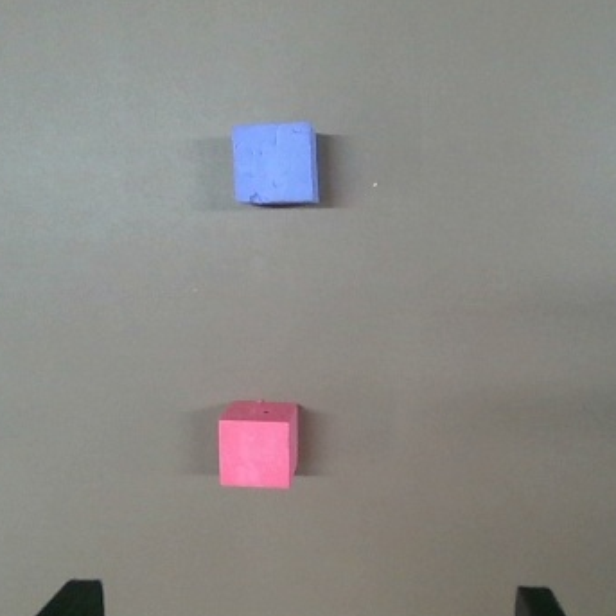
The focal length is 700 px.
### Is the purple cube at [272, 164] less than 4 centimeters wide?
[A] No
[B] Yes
[A]

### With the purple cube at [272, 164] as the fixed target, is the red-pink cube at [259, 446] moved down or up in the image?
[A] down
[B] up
[B]

